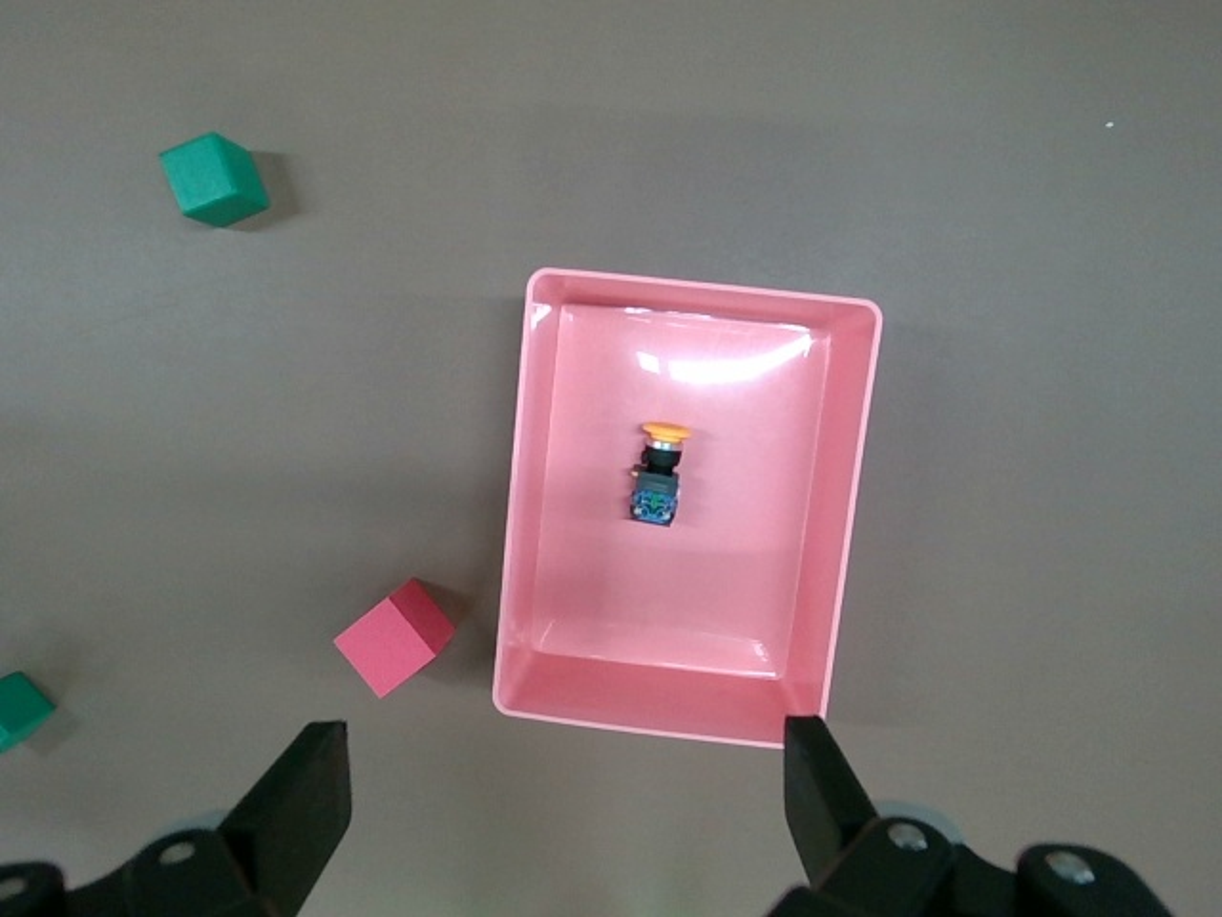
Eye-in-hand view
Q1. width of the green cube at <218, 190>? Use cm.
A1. 6.5 centimeters

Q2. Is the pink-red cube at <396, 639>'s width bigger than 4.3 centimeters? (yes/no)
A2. yes

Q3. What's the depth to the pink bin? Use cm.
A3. 62.6 centimeters

